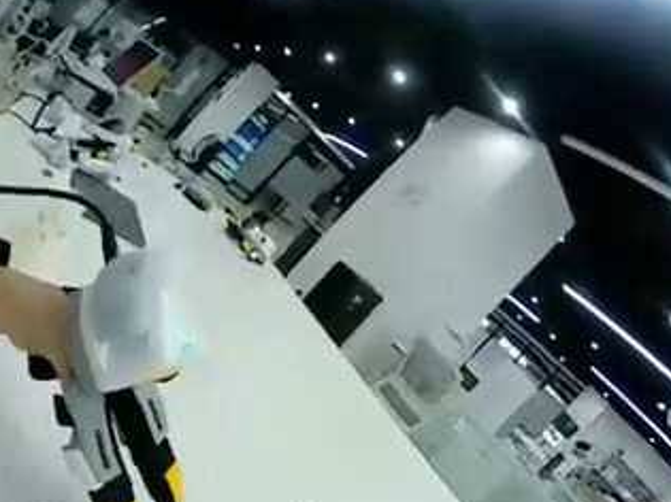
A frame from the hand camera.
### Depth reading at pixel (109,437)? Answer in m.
0.25 m.

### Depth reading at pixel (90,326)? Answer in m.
0.23 m.

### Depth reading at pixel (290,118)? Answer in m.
5.05 m.

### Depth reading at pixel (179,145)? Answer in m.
5.31 m.

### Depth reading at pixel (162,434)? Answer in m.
0.30 m.

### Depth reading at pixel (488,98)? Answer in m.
3.58 m.

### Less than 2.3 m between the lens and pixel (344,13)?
No.

